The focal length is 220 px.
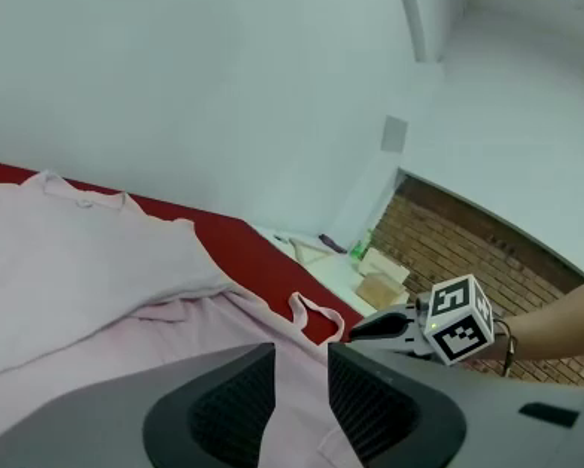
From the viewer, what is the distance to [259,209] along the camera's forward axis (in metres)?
0.881

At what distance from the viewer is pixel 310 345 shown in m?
0.314

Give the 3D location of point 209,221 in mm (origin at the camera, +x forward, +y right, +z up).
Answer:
(627, -237, 37)

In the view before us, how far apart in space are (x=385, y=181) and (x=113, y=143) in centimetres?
134.3

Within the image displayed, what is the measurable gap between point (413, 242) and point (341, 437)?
1404 mm

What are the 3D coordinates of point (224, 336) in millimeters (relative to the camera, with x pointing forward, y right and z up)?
(253, -82, -123)

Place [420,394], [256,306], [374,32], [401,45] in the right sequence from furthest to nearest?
[401,45], [374,32], [256,306], [420,394]

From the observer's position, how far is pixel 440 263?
4.139ft

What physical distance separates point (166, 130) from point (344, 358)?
0.610 m

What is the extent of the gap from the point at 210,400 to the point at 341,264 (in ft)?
3.102

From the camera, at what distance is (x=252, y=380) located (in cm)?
8.9

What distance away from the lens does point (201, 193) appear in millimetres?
660

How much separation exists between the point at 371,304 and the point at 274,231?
46.3cm

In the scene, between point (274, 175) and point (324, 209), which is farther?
point (324, 209)

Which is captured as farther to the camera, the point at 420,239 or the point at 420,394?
the point at 420,239

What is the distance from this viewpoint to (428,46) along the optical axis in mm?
1031

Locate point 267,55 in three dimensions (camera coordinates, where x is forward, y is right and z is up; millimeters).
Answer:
(561, -75, 523)

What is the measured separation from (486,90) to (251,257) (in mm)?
1736

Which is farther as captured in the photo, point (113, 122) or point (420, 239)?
point (420, 239)

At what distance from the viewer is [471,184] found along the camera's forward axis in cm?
107.8

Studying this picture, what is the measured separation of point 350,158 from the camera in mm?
1172

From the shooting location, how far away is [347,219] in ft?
4.548

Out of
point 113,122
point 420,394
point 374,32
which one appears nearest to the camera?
point 420,394
